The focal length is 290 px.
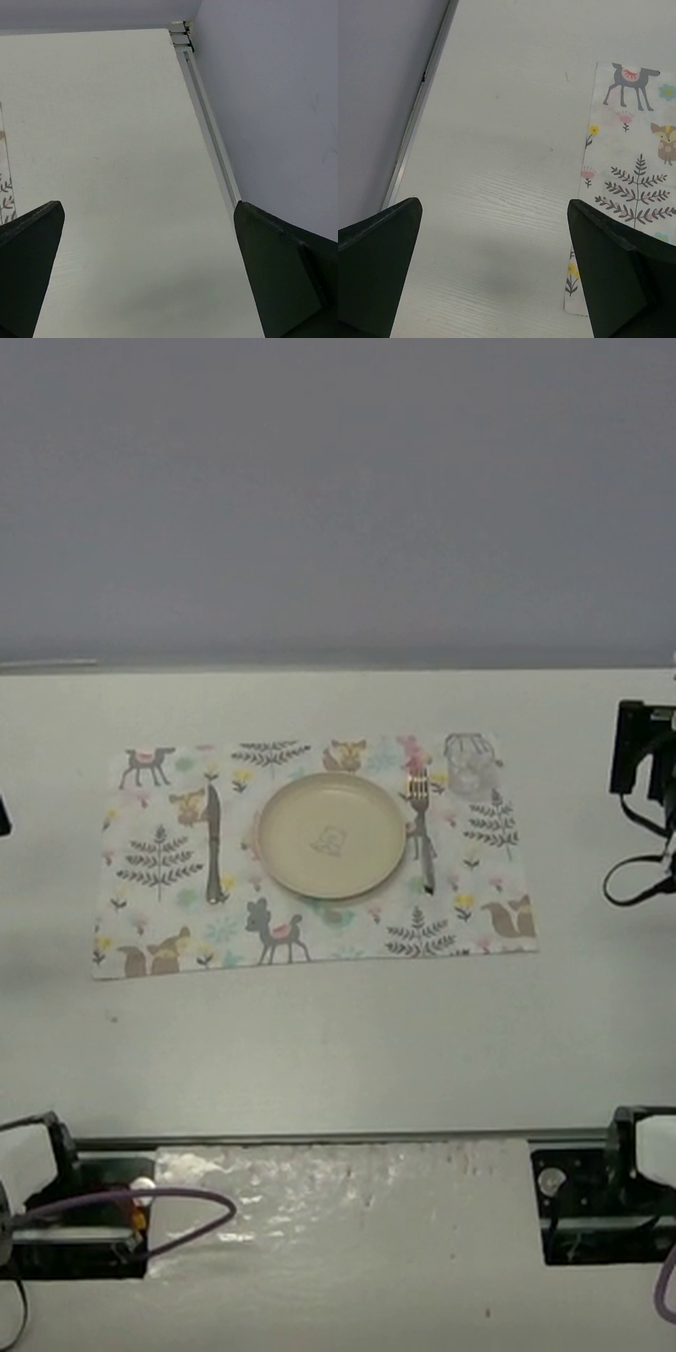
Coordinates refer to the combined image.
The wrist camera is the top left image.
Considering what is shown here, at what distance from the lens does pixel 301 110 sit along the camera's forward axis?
1.263ft

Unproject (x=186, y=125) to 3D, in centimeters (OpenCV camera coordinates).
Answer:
(2.8, -7.3, 47.8)

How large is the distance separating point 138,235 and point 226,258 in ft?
0.429

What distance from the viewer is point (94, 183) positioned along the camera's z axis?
404 millimetres

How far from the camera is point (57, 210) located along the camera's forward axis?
138 mm

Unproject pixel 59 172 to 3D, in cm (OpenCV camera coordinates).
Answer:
(-15.5, 0.6, 39.6)

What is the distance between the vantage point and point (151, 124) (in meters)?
0.462

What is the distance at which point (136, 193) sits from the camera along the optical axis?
0.416m

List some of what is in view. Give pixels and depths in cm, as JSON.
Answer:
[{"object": "metal rail", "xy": [211, 141], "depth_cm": 49.4}]

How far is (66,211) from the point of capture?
0.381 m

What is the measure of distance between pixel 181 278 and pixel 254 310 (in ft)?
0.362

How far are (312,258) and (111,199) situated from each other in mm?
345

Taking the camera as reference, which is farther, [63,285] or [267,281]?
[63,285]

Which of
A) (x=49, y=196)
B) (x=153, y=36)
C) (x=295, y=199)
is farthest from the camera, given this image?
(x=153, y=36)

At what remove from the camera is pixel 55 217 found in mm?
135

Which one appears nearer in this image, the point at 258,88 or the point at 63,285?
the point at 63,285

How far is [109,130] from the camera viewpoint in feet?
1.440

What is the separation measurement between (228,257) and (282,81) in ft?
0.838
